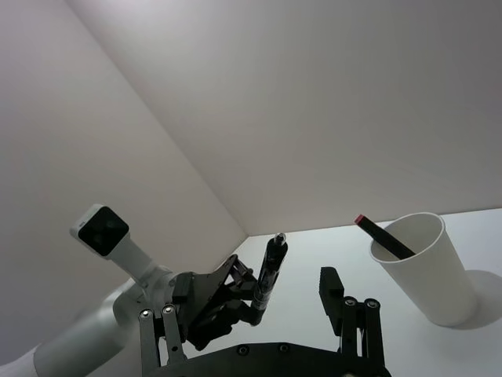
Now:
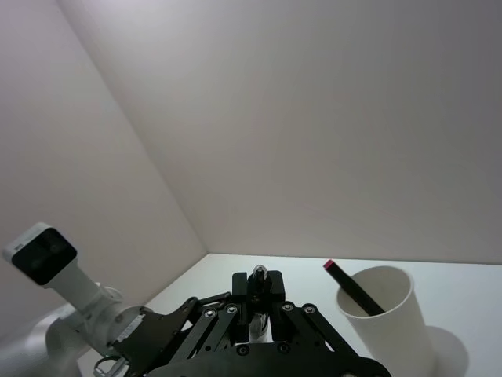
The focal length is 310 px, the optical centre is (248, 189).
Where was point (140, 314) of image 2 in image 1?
[189, 276]
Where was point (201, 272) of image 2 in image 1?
[244, 254]
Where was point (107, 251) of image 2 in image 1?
[154, 242]
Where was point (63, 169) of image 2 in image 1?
[105, 171]
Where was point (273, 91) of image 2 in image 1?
[288, 65]
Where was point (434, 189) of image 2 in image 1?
[462, 135]
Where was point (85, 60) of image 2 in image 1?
[111, 68]
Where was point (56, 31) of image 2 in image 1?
[83, 46]
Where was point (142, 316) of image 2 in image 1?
[191, 278]
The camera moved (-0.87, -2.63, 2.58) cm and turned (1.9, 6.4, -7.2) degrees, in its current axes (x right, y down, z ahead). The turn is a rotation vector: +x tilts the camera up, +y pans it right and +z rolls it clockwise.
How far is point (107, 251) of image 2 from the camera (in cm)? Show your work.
In image 1: (154, 242)
Lens distortion: small
Without the rotation = (154, 242) rotated by (-1.9, -6.4, 7.2) degrees = (107, 240)
Parallax in y = 240 − 251 = -11 px
Pixels from centre = 240 − 189 = 51 px
Depth = (focal length × move down − pixels from centre × move ahead) ÷ parallax = (310 × (-2.63) − 51 × 2.58) ÷ (-11) = (-815.3 − 131.58) ÷ (-11) = -946.88 ÷ (-11) = 86.1 cm
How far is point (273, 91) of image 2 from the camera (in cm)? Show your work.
In image 1: (288, 65)
Lens distortion: small
Without the rotation = (288, 65) rotated by (-1.9, -6.4, 7.2) degrees = (267, 82)
Parallax in y = 82 − 91 = -9 px, too small to triangulate
Estimated depth ≈ 55.1 cm
